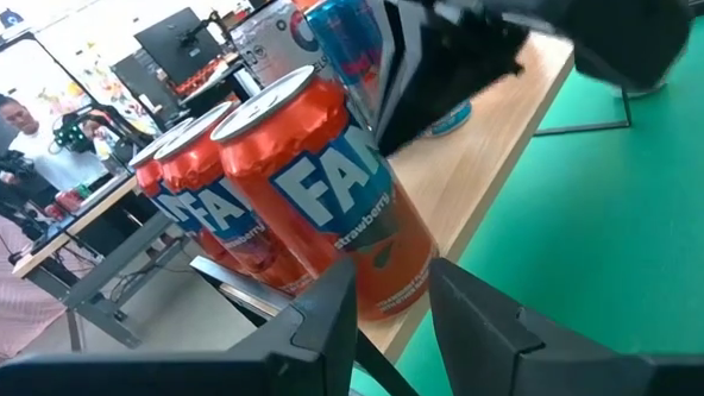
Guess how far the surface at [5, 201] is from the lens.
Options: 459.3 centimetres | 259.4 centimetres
259.4 centimetres

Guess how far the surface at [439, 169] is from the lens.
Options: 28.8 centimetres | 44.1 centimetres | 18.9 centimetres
28.8 centimetres

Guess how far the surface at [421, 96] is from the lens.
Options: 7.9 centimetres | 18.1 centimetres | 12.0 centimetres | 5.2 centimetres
18.1 centimetres

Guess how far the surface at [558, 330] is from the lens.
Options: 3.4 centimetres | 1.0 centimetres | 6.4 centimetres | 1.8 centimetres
6.4 centimetres

